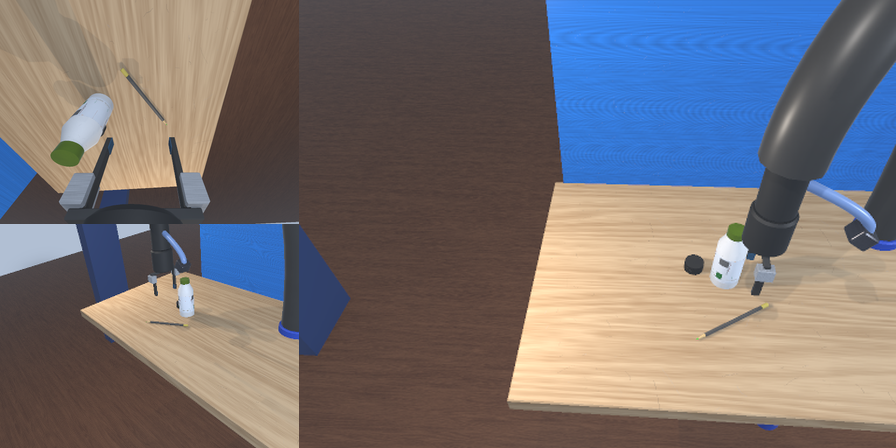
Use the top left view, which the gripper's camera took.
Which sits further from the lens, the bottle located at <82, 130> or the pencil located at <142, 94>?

It would be the pencil.

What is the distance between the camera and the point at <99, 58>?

Roughly 19 cm.

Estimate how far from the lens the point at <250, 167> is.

187 cm.

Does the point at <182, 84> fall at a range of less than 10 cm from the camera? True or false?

false

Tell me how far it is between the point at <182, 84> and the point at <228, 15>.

11 cm or so.

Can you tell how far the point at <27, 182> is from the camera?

It's 48 cm away.

